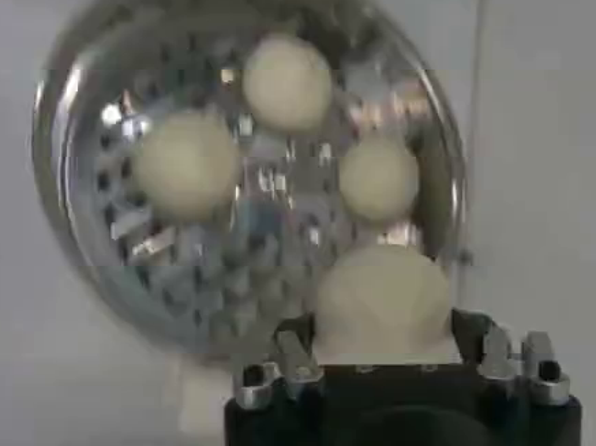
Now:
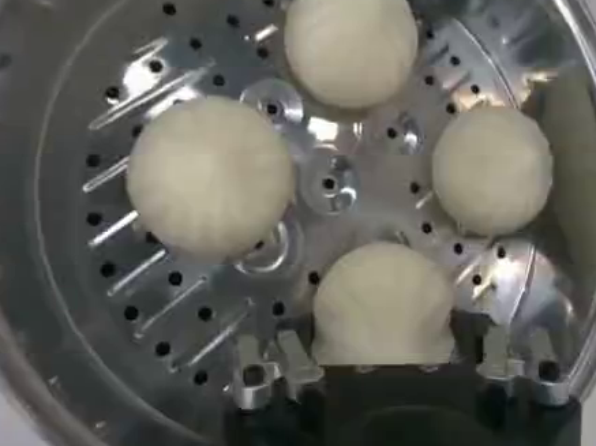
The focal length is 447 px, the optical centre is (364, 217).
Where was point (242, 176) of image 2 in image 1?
[211, 160]
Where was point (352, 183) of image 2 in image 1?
[284, 181]
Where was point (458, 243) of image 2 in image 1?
[356, 228]
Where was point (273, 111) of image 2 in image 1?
[232, 126]
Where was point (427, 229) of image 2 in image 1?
[333, 214]
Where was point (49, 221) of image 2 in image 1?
[73, 181]
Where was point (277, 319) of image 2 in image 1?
[224, 265]
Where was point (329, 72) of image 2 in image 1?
[272, 103]
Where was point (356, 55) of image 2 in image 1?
[291, 93]
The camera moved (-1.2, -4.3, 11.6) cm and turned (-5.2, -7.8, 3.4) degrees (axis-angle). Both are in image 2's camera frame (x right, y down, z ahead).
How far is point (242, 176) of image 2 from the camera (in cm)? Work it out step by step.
In image 1: (211, 160)
Lens distortion: small
With the camera's turn undone = (211, 160) rotated by (5.2, 7.8, -3.4) degrees = (270, 128)
Disparity in y = 128 - 176 = -48 px
Pixels from centre = 128 - 217 = -89 px
Depth = (focal length * move down - pixels from centre * move ahead) / disparity = (447 * (-4.3) - (-89) * 11.6) / (-48) = (-1922.1 - (-1032.4)) / (-48) = -889.7 / (-48) = 18.5 cm
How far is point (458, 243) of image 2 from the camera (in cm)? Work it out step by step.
In image 1: (356, 228)
Lens distortion: small
With the camera's turn undone = (356, 228) rotated by (5.2, 7.8, -3.4) degrees = (417, 186)
Disparity in y = 186 - 243 = -57 px
Pixels from centre = 186 - 217 = -31 px
Depth = (focal length * move down - pixels from centre * move ahead) / disparity = (447 * (-4.3) - (-31) * 11.6) / (-57) = (-1922.1 - (-359.6)) / (-57) = -1562.5 / (-57) = 27.4 cm
